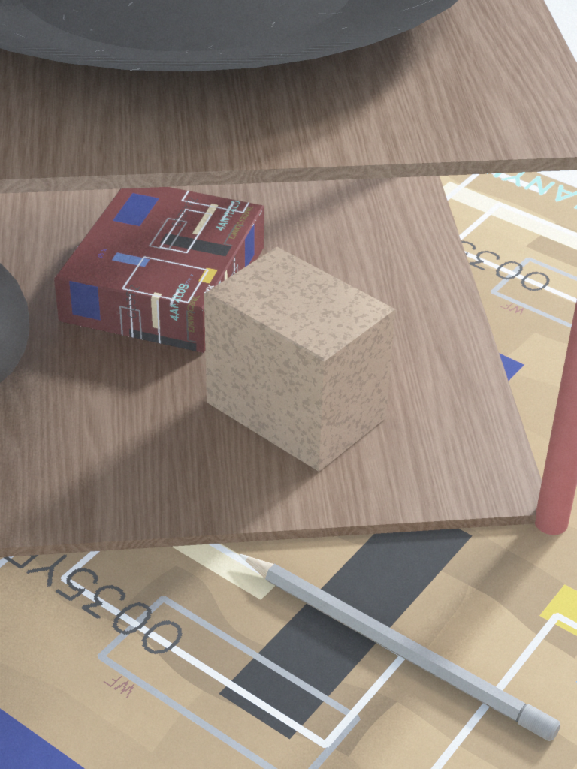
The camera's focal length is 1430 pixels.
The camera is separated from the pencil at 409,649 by 21 inches.
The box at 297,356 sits 22 inches from the camera.
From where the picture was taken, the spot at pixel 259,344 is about 23 inches away.
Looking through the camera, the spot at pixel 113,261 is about 26 inches away.
